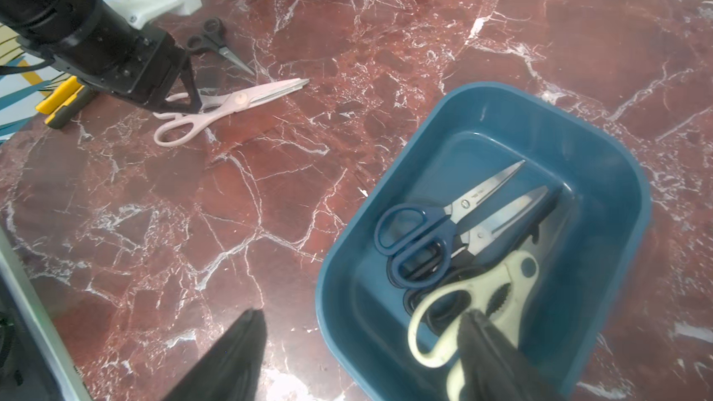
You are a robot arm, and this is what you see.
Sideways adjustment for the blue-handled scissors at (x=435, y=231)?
6.4 cm right
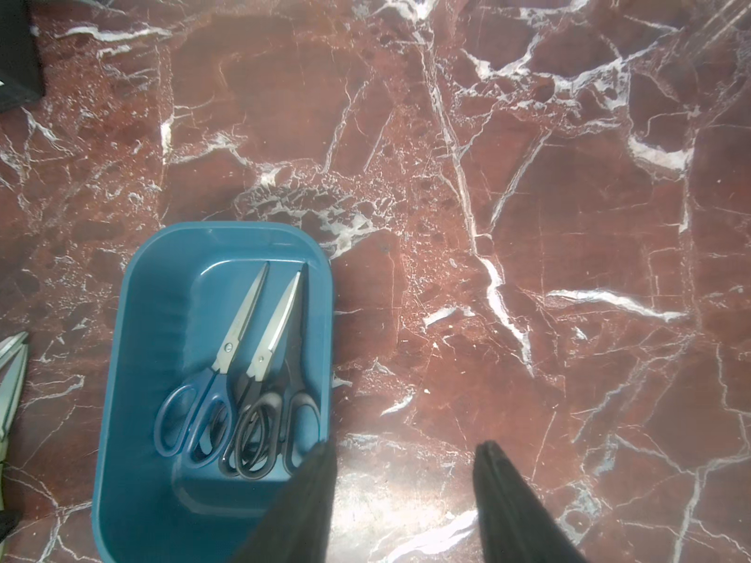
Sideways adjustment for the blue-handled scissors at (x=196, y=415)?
17.3 cm left
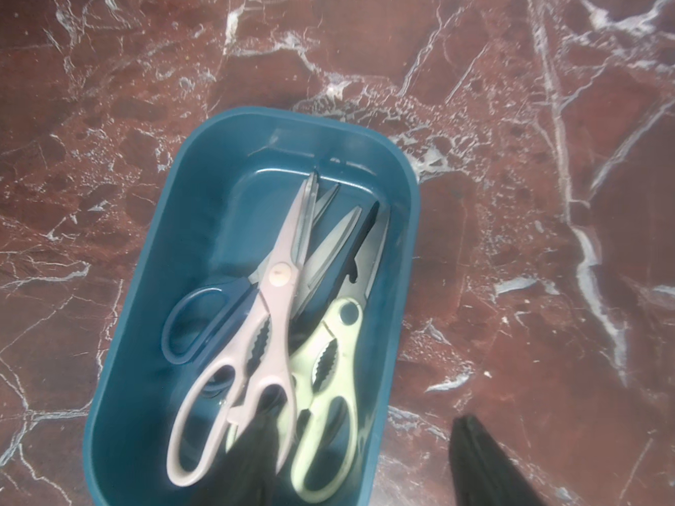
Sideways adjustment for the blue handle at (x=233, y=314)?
9.2 cm left
